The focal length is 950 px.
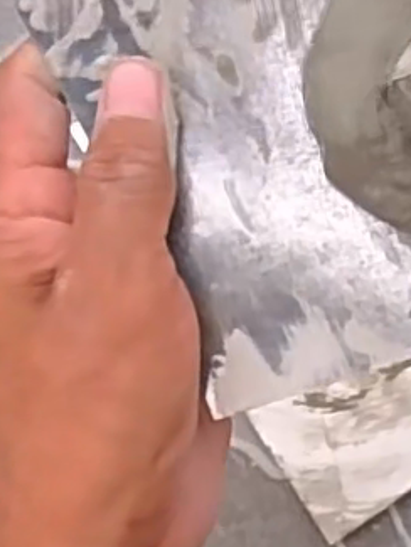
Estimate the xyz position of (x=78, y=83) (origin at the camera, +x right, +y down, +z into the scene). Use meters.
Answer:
(-0.033, -0.050, 0.249)

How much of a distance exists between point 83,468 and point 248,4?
12.2 centimetres

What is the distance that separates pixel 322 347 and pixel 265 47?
0.258ft

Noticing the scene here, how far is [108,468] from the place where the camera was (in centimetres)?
21.8

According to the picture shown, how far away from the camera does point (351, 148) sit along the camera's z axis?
0.742 feet

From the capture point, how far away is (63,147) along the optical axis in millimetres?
251

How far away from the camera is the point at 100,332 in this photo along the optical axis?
215 millimetres

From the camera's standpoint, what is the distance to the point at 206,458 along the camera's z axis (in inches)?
9.84

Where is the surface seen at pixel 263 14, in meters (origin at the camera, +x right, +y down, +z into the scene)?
(0.015, -0.068, 0.242)

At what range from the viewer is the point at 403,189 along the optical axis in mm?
226

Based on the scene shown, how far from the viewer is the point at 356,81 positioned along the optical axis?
227 millimetres

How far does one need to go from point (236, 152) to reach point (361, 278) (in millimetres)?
46

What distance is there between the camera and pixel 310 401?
1.594 feet

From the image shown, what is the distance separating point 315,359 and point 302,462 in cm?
26.5

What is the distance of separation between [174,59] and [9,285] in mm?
72

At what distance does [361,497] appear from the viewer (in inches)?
19.08

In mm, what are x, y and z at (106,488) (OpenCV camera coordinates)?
(-22, 48, 219)

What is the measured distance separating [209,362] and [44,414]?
4.3cm
